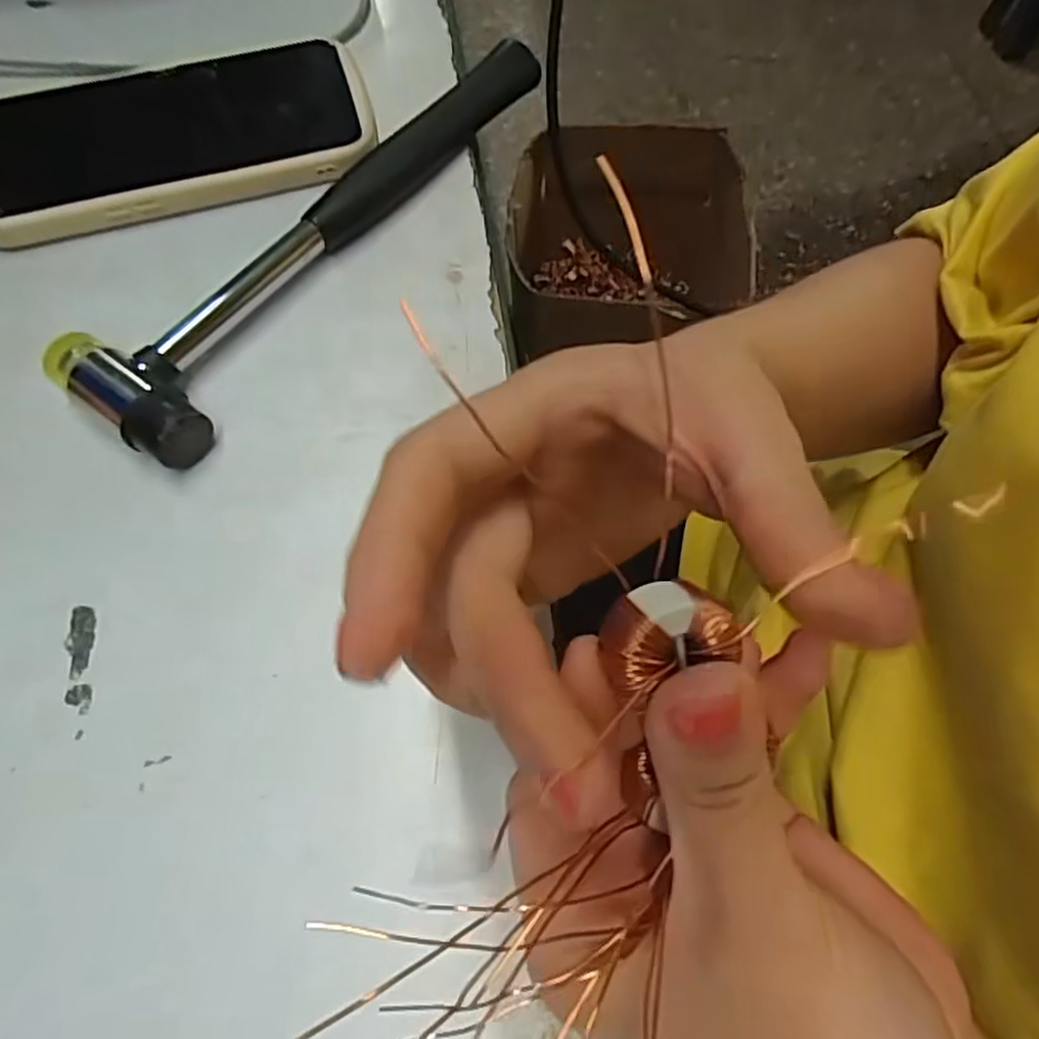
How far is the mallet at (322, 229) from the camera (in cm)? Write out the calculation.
Endpoints: (63, 386), (540, 66)
Real size ≈ 22.7 cm
Apparent size = sqrt((540 - 63)^2 + (386 - 66)^2) = 574 px
Focal length ≈ 700 px
Depth = focal length * real size / apparent size = 700 * 22.7 / 574 = 27.7 cm
